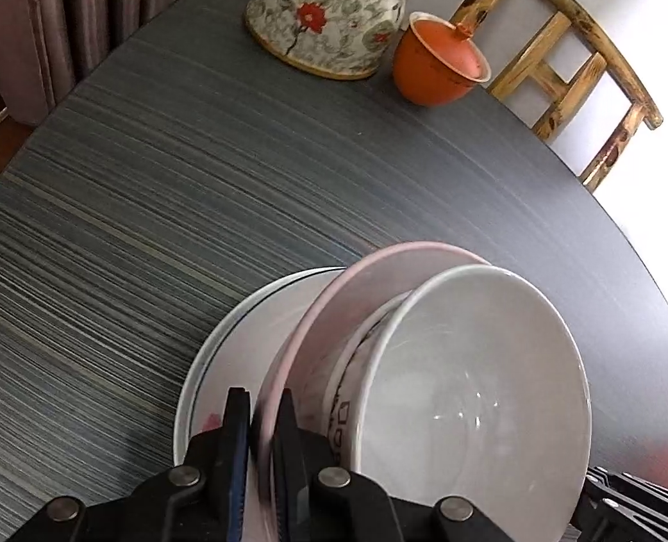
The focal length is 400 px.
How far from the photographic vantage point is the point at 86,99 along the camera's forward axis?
0.20 metres

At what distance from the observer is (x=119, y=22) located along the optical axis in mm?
539

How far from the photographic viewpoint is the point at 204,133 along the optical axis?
0.733ft

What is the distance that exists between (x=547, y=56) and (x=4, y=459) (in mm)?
737

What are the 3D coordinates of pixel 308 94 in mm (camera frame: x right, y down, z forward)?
(-15, -133, 277)

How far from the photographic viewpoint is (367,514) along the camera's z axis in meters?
0.06

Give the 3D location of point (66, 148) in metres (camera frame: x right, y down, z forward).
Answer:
(-0.150, -0.074, 0.180)

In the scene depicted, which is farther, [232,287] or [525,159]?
[525,159]

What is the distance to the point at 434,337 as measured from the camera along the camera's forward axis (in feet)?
0.47

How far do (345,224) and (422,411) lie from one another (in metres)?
0.13

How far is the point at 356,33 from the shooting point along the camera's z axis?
262 millimetres

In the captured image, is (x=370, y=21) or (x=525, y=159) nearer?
(x=370, y=21)

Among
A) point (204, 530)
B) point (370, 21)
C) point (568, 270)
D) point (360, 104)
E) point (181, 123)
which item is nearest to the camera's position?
point (204, 530)

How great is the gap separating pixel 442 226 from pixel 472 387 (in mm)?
155

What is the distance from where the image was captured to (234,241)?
20.7 cm

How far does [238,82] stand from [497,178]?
247 millimetres

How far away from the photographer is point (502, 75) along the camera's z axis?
1.639ft
